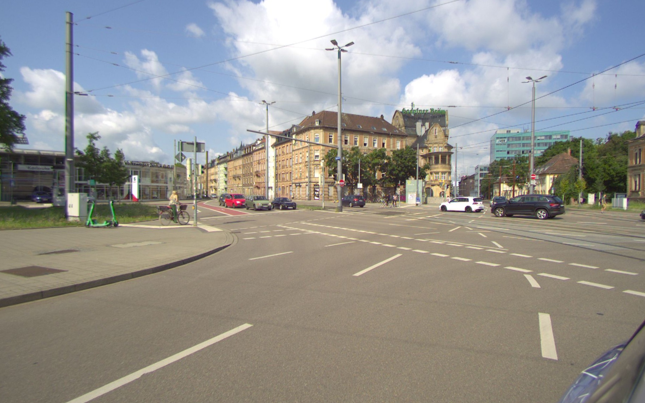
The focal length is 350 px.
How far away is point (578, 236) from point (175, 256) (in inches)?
561

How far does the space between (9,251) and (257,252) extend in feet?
21.7

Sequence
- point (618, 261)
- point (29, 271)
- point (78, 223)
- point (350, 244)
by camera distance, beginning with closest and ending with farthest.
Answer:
point (29, 271), point (618, 261), point (350, 244), point (78, 223)

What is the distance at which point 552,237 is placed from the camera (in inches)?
520

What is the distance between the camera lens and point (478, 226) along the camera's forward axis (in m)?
17.5

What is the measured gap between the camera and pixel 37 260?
790 centimetres

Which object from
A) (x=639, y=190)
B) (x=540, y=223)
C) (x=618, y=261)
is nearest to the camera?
(x=618, y=261)

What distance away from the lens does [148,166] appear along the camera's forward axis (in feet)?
219

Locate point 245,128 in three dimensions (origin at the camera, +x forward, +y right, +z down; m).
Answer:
(25.74, -5.68, -5.20)

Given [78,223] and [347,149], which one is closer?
[78,223]

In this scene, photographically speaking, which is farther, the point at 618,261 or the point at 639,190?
the point at 639,190

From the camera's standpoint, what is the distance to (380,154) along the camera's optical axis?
2800 inches

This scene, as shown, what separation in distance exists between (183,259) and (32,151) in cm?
5640

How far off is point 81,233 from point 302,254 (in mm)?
9664

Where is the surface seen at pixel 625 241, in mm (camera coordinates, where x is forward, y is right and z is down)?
(12266, 10291, 1297)

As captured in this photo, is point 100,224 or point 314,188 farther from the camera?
point 314,188

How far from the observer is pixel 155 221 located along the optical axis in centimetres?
1935

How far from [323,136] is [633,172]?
55169 millimetres

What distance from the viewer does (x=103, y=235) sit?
13.0 metres

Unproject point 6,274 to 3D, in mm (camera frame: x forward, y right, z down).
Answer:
(6336, -5862, 1302)

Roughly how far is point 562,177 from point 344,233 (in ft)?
277

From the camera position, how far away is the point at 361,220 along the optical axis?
811 inches

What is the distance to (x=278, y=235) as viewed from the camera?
1361 cm
